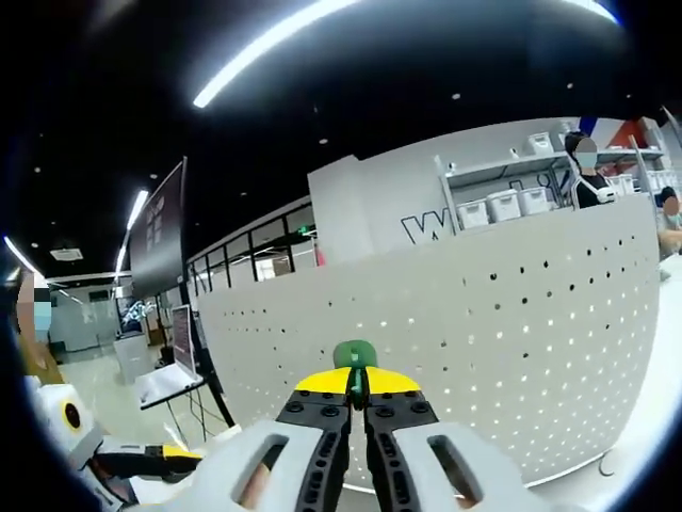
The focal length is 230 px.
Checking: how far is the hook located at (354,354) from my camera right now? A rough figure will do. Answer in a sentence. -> The hook located at (354,354) sits 5 inches from the camera.
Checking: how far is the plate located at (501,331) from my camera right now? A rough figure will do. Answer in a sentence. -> The plate located at (501,331) sits 6 inches from the camera.
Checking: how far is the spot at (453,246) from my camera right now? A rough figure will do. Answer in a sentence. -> The spot at (453,246) sits 7 inches from the camera.
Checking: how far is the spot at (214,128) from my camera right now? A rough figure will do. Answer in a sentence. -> The spot at (214,128) sits 66 inches from the camera.
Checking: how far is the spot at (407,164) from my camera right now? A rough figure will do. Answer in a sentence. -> The spot at (407,164) sits 102 inches from the camera.
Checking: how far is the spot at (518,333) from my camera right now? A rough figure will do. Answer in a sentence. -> The spot at (518,333) sits 6 inches from the camera.
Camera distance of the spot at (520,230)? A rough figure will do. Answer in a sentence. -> The spot at (520,230) is at a depth of 6 inches.
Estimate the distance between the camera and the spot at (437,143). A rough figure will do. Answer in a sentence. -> The photo places the spot at (437,143) at a depth of 95 inches.
